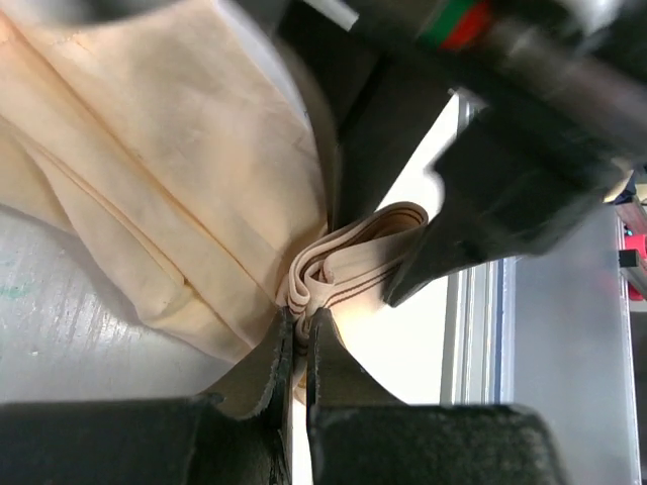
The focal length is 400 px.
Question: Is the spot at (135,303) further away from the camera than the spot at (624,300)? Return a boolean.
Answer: false

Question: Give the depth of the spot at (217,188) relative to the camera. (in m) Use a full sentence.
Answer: The scene depth at the spot at (217,188) is 0.133 m.

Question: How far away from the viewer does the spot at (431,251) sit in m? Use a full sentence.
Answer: Looking through the camera, the spot at (431,251) is about 0.130 m away.

